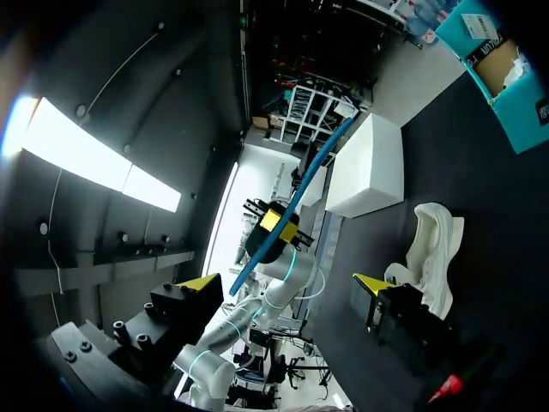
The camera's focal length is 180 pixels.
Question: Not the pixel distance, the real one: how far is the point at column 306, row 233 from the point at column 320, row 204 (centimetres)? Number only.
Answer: 33.4

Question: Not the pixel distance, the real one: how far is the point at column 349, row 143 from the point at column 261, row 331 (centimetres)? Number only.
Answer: 232.0

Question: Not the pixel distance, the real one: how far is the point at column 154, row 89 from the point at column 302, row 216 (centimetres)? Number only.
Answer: 291.8

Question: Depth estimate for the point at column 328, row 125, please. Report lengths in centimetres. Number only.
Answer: 408.0

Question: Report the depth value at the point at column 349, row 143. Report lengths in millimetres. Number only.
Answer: 719

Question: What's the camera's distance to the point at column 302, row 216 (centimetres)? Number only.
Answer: 215.6

